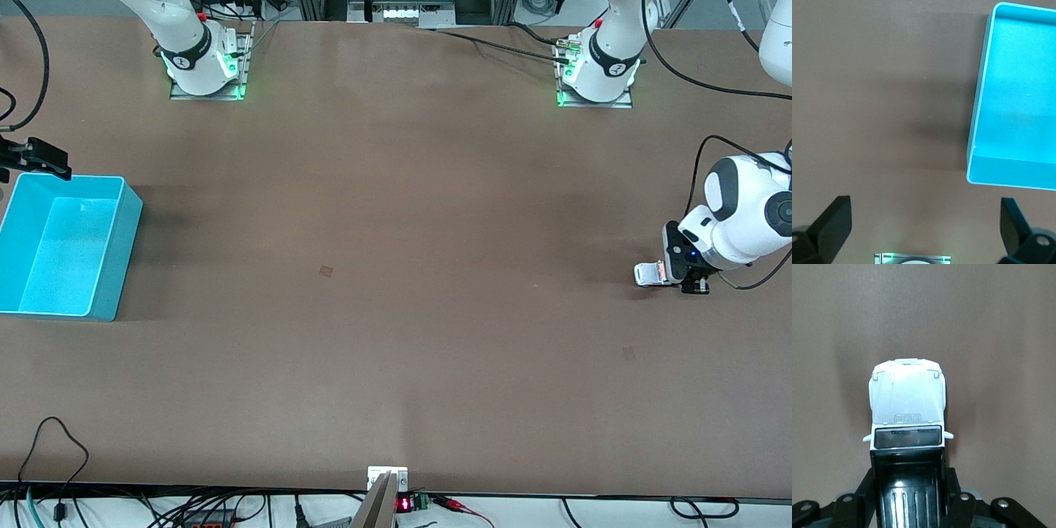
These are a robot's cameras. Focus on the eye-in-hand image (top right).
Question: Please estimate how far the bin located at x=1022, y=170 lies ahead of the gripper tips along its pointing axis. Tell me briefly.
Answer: About 36.3 cm.

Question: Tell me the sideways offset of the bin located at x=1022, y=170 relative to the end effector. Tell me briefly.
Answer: Just about 17.7 cm to the right.

